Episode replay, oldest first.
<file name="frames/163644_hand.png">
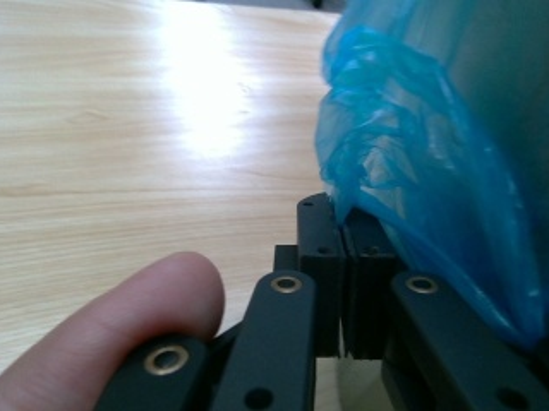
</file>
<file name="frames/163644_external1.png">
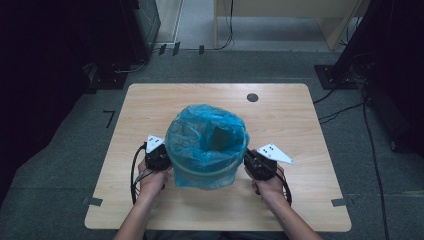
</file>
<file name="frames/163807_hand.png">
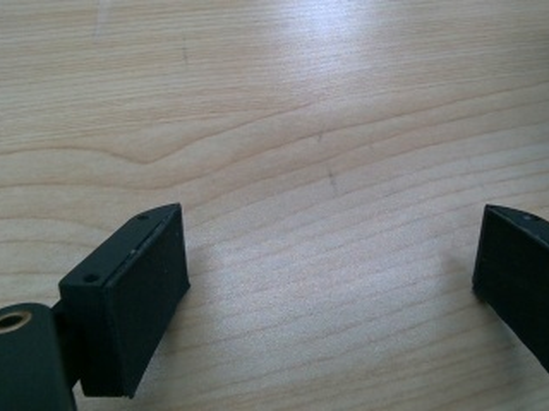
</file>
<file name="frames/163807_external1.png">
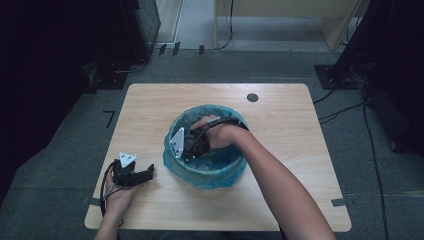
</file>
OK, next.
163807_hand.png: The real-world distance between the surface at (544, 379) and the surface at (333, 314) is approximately 5.5 cm.
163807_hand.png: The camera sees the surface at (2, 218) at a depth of 11.9 cm.
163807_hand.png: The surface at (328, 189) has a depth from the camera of 11.7 cm.
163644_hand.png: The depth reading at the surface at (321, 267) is 7.9 cm.
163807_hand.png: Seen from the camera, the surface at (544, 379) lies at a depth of 8.8 cm.
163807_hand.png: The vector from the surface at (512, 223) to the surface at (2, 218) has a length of 14.0 cm.
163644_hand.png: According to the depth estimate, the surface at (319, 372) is 15.4 cm from the camera.
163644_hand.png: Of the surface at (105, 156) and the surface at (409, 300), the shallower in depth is the surface at (409, 300).
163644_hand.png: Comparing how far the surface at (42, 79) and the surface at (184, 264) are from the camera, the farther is the surface at (42, 79).
